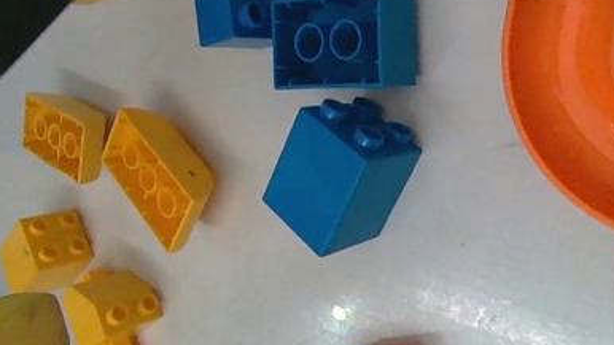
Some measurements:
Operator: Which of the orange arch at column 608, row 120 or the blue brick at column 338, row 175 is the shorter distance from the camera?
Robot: Pretty sure it's the orange arch.
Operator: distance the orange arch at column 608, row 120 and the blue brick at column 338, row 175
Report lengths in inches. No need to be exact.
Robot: I'd say 3 inches.
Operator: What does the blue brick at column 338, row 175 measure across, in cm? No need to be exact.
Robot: I'd say 4 centimetres.
